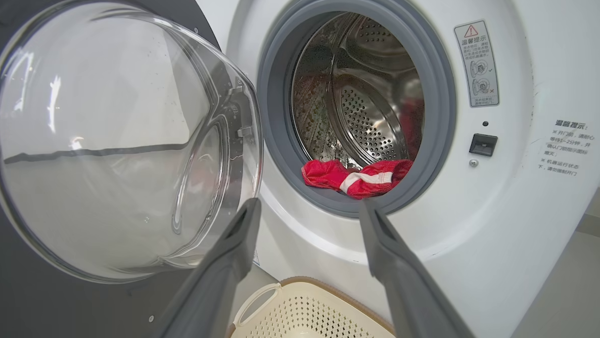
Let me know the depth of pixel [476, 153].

27.3 cm

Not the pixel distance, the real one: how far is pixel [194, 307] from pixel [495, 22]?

31.5 cm

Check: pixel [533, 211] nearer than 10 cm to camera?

Nope

